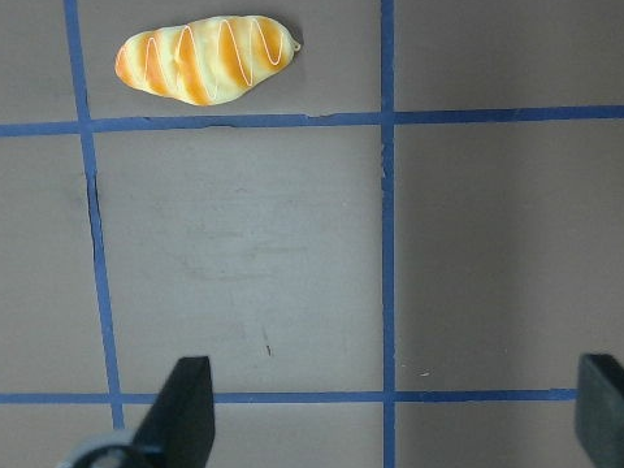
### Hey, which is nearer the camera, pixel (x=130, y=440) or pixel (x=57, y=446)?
pixel (x=130, y=440)

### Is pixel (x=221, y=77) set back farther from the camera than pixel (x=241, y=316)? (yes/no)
no

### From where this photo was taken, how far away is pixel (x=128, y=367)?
54 centimetres

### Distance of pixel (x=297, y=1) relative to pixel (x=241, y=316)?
26 centimetres

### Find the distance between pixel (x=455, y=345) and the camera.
51 centimetres

